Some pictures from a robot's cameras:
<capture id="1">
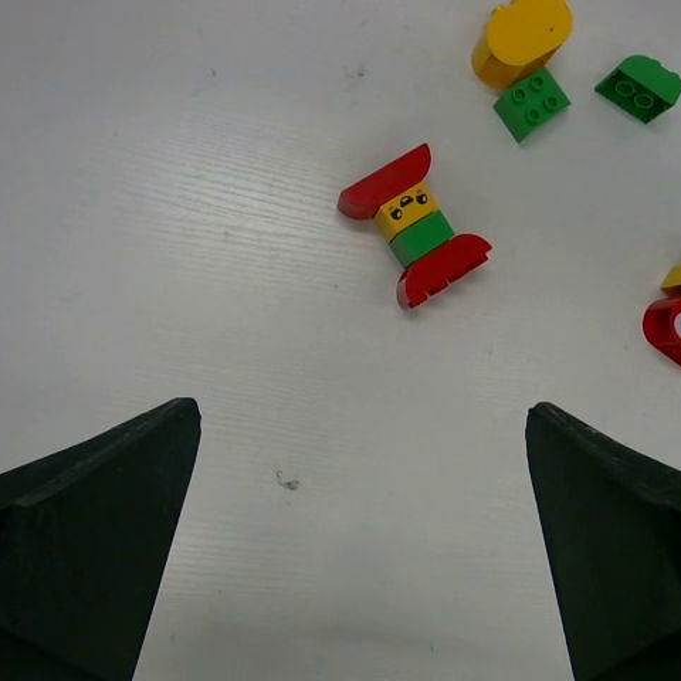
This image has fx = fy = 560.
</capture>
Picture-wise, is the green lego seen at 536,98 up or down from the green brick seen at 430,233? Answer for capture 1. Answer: Up
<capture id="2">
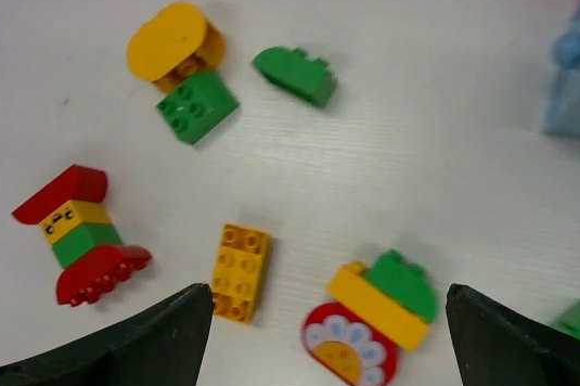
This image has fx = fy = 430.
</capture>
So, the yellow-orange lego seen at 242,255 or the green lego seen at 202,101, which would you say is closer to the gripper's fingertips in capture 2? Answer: The yellow-orange lego
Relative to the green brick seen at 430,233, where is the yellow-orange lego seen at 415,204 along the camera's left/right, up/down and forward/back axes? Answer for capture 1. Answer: 1.0 cm left; 1.7 cm up; 0.1 cm back
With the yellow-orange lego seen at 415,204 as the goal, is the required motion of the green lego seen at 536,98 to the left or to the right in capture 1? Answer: Left
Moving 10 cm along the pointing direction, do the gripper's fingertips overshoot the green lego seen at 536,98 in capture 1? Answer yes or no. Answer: No
